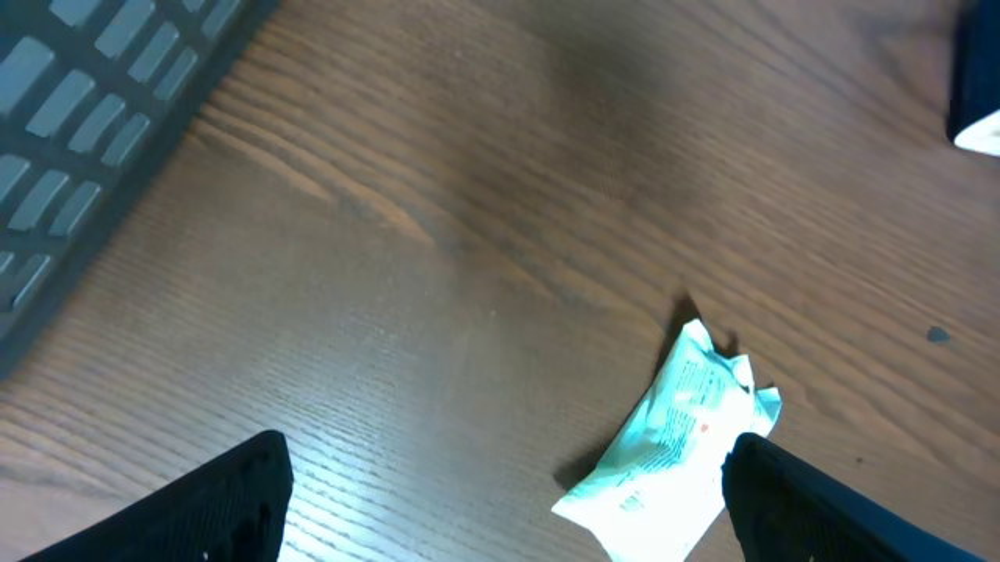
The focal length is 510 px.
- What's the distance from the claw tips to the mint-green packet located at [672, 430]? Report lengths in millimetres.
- Approximately 202 millimetres.
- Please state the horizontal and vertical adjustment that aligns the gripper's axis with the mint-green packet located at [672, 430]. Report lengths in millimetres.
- 90 millimetres right, 118 millimetres down.
